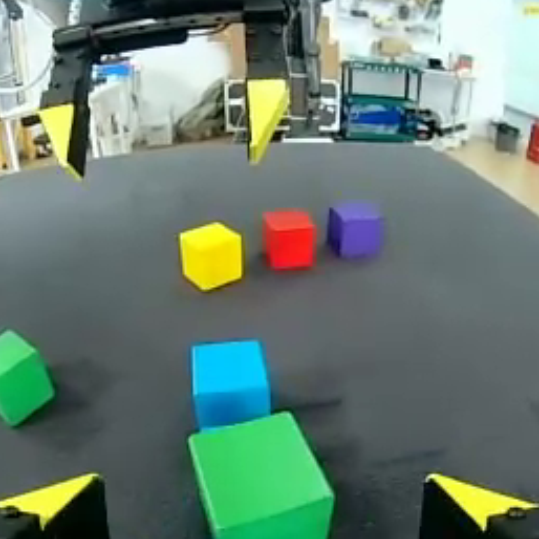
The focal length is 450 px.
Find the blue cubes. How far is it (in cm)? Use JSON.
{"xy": [229, 380], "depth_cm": 17.5}
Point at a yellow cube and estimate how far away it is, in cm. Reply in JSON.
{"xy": [208, 254], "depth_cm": 27.5}
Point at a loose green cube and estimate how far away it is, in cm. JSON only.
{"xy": [9, 376], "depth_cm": 17.7}
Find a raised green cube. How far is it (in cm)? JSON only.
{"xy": [261, 491], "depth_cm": 10.0}
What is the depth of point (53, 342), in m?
0.236
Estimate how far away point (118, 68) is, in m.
2.862
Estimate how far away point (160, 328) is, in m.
0.248
